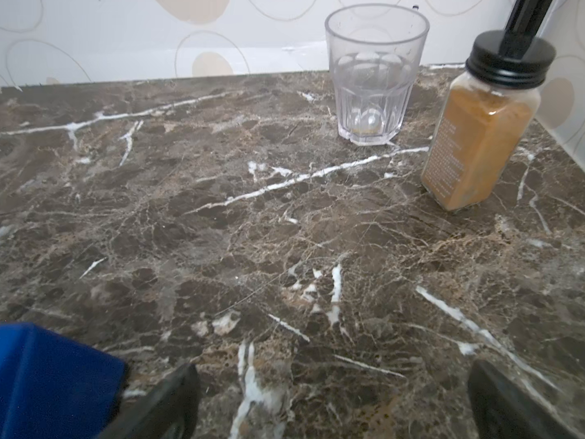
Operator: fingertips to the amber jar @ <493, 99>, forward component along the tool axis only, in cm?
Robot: That'd be 10.7 cm.
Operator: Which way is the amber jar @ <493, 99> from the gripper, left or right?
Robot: Confirmed: right.
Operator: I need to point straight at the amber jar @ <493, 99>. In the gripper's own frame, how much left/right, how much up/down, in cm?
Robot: Move 9.0 cm to the right and 7.5 cm up.
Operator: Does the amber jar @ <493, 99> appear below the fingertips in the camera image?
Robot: No.
